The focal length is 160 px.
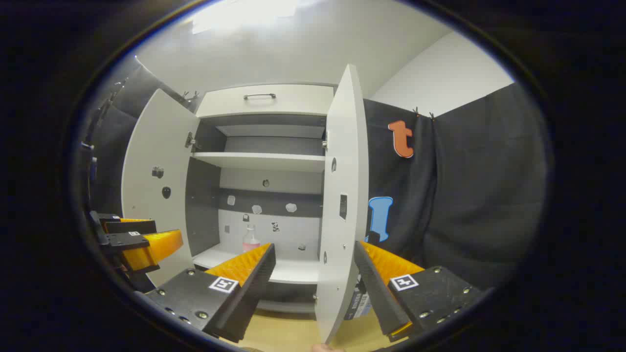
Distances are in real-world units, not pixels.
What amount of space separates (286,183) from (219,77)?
2014mm

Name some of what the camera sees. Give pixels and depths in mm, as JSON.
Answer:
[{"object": "bottle", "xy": [250, 239], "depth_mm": 454}]

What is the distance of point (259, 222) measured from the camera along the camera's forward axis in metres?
0.651

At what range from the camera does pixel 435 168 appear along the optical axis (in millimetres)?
775

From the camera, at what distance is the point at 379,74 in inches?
56.41

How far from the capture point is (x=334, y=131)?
1.076 ft

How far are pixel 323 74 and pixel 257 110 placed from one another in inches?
66.80

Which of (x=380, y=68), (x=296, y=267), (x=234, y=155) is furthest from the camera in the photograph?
(x=380, y=68)

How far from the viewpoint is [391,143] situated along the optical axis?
0.779 metres

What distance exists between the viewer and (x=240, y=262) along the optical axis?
0.330 feet

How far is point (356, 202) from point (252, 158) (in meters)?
0.369

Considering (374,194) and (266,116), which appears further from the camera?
(374,194)

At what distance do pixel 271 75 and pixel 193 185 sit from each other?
1.836 m

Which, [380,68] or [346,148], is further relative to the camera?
[380,68]

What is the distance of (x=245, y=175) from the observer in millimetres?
665

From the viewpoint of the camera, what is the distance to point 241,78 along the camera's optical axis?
1.462 metres

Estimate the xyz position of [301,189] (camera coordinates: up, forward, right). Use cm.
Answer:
(-5.4, 69.5, -5.9)

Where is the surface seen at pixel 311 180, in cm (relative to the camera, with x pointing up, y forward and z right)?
(-0.4, 70.5, -1.3)
